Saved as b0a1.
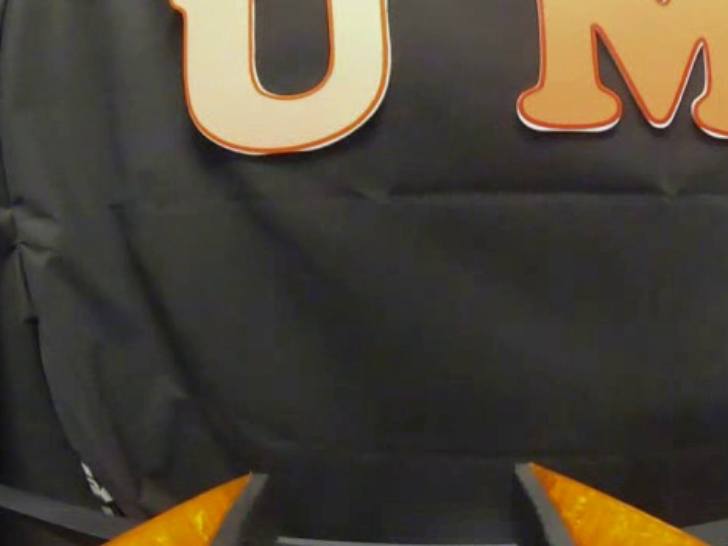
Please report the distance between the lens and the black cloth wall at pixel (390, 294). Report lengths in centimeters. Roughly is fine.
61cm
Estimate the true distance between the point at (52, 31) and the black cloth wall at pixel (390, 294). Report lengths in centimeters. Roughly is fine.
72cm
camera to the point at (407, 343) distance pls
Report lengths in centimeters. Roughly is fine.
62cm
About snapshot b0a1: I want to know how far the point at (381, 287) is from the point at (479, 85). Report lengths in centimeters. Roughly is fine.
30cm
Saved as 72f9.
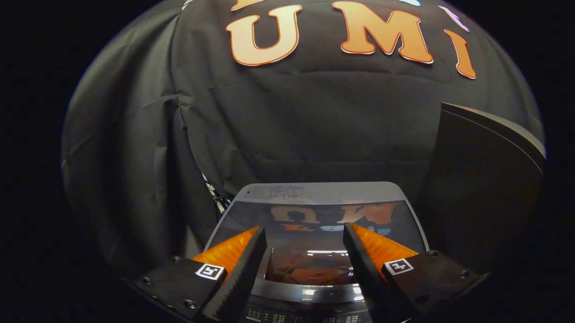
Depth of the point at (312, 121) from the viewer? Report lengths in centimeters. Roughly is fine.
59cm
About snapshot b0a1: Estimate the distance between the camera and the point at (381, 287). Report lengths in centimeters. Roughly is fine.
62cm
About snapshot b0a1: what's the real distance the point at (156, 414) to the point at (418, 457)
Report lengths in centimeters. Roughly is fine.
42cm
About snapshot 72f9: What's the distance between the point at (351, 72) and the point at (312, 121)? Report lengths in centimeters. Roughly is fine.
25cm
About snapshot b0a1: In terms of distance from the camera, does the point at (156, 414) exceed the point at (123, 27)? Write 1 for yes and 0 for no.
1
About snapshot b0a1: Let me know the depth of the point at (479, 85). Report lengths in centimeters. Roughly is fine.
53cm
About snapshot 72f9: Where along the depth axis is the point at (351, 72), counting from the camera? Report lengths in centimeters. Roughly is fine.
46cm
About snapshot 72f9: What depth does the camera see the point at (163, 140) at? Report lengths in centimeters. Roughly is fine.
57cm
